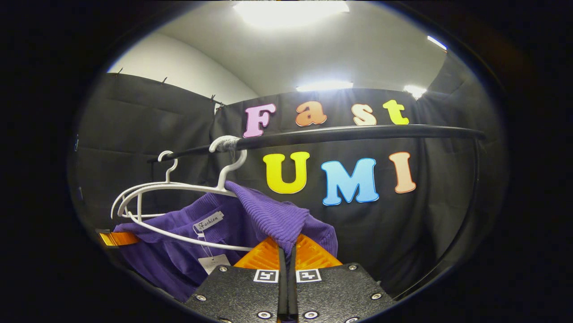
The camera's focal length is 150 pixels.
How far does the rail near (x=358, y=133) lie from the point of view of this shot? No need to be exact.
0.14 m
Give me the depth of pixel (x=215, y=102). No need to be exact.
1.19 m
Tell me the distance from the viewpoint to pixel (x=296, y=121). No need to be exact.
0.99 m
Distance from camera: which is greater, pixel (x=296, y=158) or pixel (x=207, y=140)?
pixel (x=207, y=140)
